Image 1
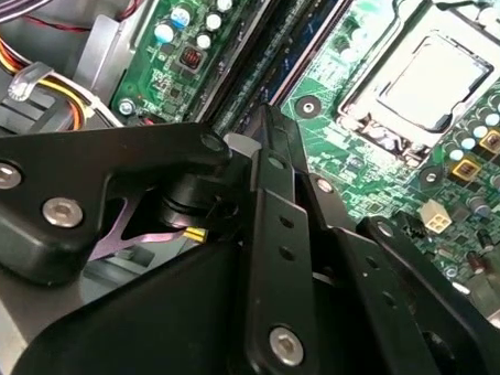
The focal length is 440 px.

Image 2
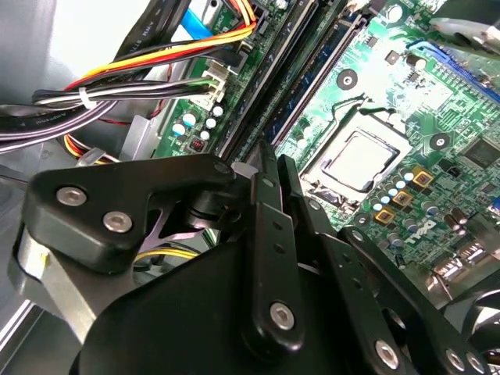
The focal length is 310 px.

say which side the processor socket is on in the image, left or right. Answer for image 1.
right

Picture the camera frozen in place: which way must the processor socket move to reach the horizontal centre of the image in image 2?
left

